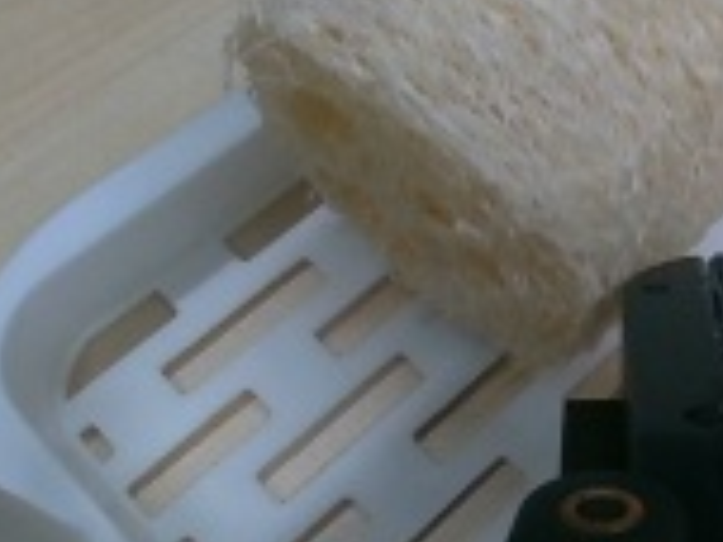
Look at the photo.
Which one is farther, camera-wise: the tray at <183, 425> or the point at <506, 16>?

the tray at <183, 425>

Which one is farther, camera-wise: the point at <59, 54> or the point at <715, 330>?

the point at <59, 54>

What distance separates the point at <321, 278> from the camera?

135 mm

Find the depth of the point at <92, 368>.

134 mm

Find the distance between the point at <459, 368> and the camera.

127 mm

